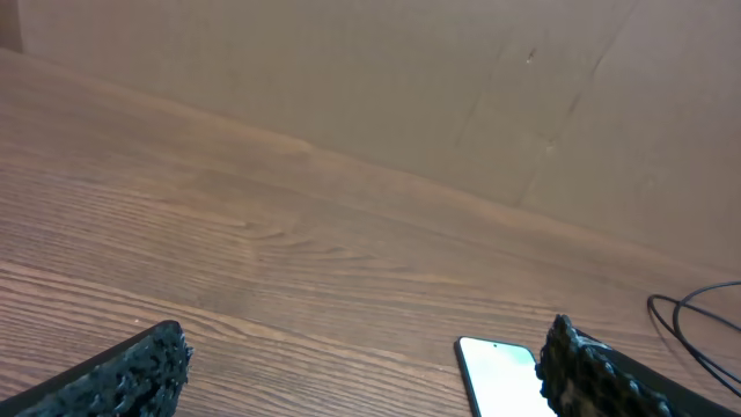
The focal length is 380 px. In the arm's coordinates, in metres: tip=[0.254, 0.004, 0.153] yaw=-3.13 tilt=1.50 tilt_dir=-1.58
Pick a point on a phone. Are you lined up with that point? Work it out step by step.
Phone: at (498, 364)
Spot straight below the gripper: below the picture
Gap right in the picture ≈ 0.170 m
Gap up in the picture ≈ 0.148 m
Picture right, in the arm's axes = (cos(yaw), sin(yaw)) = (cos(-3.13), sin(-3.13)) = (-1.000, -0.012)
Picture up, in the arm's axes = (-sin(yaw), cos(yaw)) = (0.012, -1.000)
Move = gap right · picture right + gap up · picture up = 0.170 · (-1.000, -0.012) + 0.148 · (0.012, -1.000) = (-0.168, -0.150) m
New position = tip + move = (0.254, 0.004) + (-0.168, -0.150) = (0.086, -0.146) m
Distance to move = √((-0.168)² + (-0.150)²) = 0.225 m
Lined up (within 0.02 m)? 0.225 ≥ 0.02, so no
